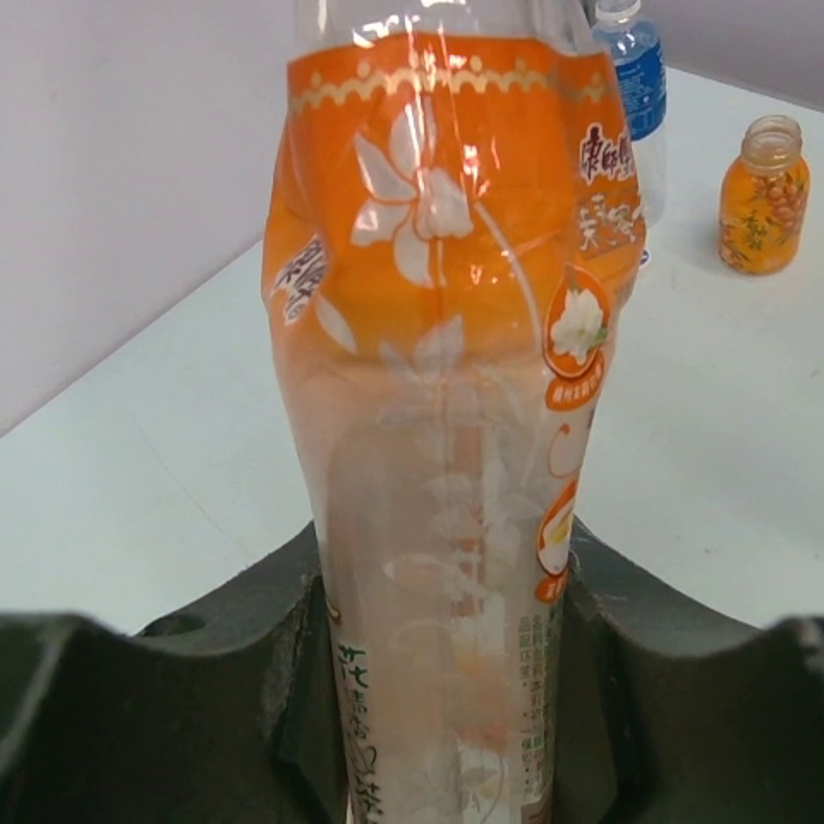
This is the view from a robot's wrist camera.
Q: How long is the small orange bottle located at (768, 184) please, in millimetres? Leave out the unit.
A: 119
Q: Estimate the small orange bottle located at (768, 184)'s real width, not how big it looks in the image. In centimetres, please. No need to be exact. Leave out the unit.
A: 6
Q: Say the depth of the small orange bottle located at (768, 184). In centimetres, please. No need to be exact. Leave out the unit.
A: 48
